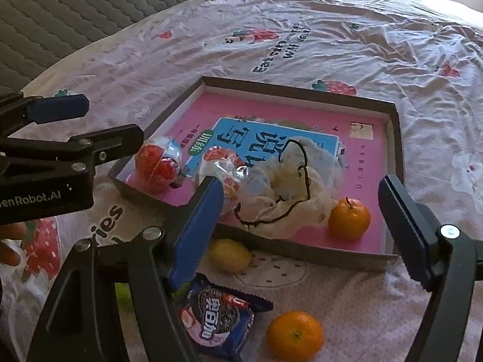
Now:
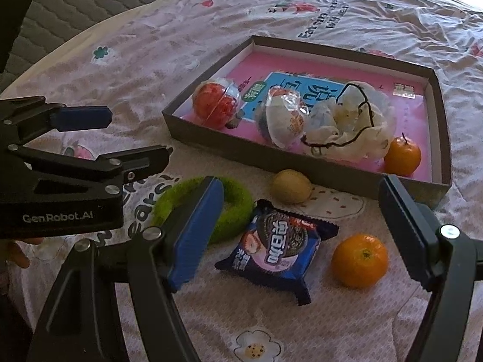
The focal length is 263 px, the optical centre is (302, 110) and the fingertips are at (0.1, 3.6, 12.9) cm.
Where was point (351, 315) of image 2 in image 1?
out of view
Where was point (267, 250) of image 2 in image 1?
[202, 325]
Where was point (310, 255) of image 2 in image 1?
[243, 332]
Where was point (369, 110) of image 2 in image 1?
[306, 177]
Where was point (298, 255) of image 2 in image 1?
[230, 332]
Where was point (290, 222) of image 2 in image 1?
[222, 300]
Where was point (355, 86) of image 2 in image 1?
[296, 143]
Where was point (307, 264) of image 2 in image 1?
[239, 341]
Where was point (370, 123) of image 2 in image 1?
[306, 193]
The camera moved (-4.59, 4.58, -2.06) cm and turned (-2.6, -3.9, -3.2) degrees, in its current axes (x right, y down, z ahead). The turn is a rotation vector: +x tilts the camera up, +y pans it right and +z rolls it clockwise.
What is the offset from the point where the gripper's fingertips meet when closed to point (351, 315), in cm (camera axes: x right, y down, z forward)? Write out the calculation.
Match in image 1: out of view, so can't triangulate
Depth: about 13.7 cm
Right of the camera: about 3.3 cm
Down from the camera: about 14.0 cm
Offset = (right, down, depth) - fingertips = (3.3, 14.0, 13.7) - (0.1, 3.6, 12.9) = (3.2, 10.4, 0.8) cm
Between the fingers? no
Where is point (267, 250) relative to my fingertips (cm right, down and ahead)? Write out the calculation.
Match in image 1: (202, 325)
Lens distortion: too large to triangulate
Depth: about 15.9 cm
Right of the camera: about -2.4 cm
Down from the camera: about 9.4 cm
Offset = (right, down, depth) - fingertips = (-2.4, 9.4, 15.9) - (0.1, 3.6, 12.9) = (-2.5, 5.8, 3.0) cm
Between the fingers? no
